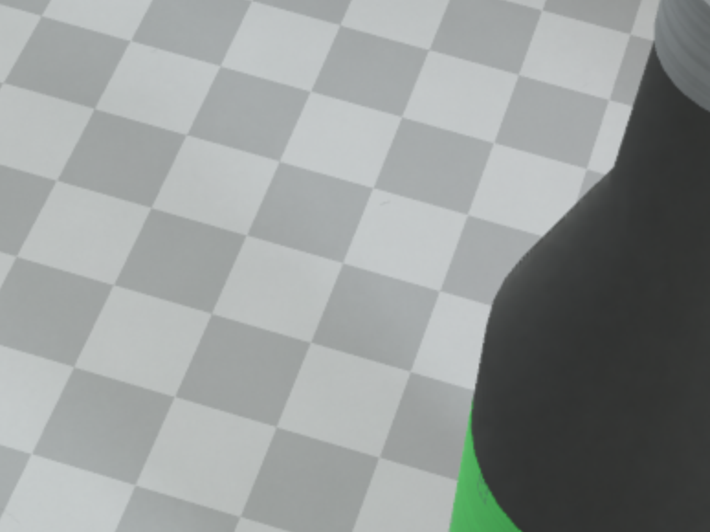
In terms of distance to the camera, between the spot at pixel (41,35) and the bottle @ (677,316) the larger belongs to the spot at pixel (41,35).
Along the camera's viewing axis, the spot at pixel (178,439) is 488 mm out.
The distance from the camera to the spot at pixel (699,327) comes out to 303 mm.
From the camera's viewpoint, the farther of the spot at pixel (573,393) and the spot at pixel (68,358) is the spot at pixel (68,358).
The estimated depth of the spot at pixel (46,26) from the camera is 560 mm.
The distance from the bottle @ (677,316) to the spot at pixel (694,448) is 24 mm.
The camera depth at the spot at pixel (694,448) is 315 mm.
